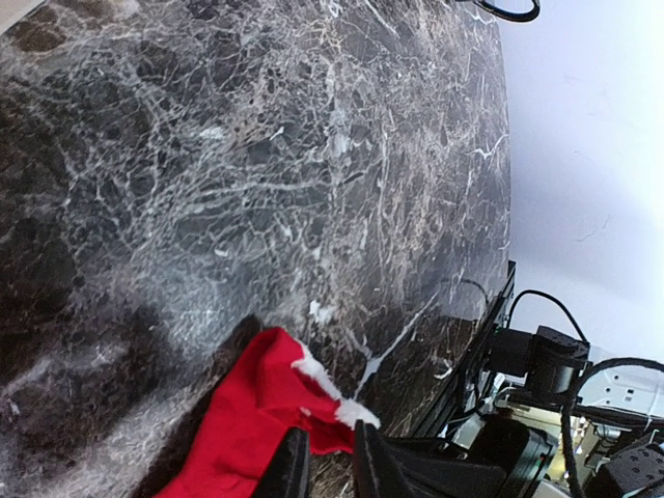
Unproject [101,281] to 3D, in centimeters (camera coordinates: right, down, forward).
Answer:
(-6.2, 0.9, 8.6)

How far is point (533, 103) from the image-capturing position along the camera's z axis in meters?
0.477

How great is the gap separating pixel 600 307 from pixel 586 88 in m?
0.375

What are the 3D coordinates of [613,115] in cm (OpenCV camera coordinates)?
(45.5, -21.1, 40.1)

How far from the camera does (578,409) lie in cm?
31.5

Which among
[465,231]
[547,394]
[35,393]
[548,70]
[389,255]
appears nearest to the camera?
[35,393]

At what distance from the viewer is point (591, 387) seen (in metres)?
0.308

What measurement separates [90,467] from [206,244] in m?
0.086

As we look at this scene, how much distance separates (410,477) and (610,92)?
596mm

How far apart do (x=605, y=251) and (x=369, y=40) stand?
0.555 m

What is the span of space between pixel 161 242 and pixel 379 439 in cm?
8.2

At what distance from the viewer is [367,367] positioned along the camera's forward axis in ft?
0.677

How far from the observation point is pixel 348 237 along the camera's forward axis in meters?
0.174

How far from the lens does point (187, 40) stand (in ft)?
0.312

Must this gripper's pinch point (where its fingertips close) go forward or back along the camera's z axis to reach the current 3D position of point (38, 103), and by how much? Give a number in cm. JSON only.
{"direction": "back", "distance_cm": 2.5}

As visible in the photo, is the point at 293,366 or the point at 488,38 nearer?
the point at 293,366

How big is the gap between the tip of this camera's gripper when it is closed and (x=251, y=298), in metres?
0.060

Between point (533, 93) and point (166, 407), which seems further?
point (533, 93)

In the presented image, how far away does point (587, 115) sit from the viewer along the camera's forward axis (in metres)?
0.429

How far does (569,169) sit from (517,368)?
13.06 inches

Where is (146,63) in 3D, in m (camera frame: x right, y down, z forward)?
(-0.052, -0.055, 0.087)

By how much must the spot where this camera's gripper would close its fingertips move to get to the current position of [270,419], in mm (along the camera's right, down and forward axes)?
(-23, 16, 41)

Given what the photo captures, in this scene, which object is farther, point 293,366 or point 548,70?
point 548,70

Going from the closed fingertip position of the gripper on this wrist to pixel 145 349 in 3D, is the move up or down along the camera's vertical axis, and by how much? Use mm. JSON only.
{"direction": "up", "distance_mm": 21}

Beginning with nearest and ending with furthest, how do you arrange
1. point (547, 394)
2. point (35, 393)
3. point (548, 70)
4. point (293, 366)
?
point (35, 393) → point (293, 366) → point (547, 394) → point (548, 70)

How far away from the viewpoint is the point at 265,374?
124 millimetres

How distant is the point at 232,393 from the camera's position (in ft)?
0.401
